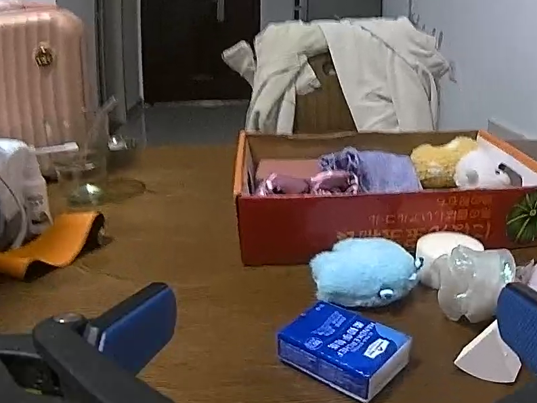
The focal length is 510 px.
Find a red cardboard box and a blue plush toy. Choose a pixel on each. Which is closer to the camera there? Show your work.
Red cardboard box: pixel (400, 212), depth: about 45.9 cm
Blue plush toy: pixel (363, 271), depth: about 38.9 cm
Compare the depths: 38.9 < 45.9
Closer: blue plush toy
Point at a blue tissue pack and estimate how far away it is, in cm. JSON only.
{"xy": [343, 351], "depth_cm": 30.3}
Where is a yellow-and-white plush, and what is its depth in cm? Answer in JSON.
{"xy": [459, 162], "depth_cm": 61.6}
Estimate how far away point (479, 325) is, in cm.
37.2
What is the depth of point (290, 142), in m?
0.653
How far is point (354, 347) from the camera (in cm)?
30.7
